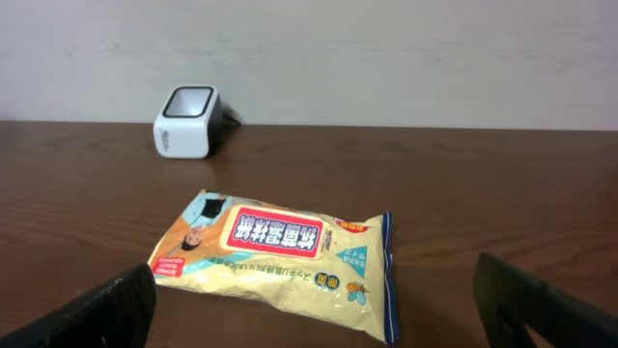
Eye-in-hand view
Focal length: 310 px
Need the left-right offset of the yellow packet at pixel [245, 247] wrt the fingertips. A rough figure will do.
It's 0.05 m left.

remaining TCP advance to the yellow packet at pixel [245, 247]? A rough figure will do.
Looks like 0.15 m.

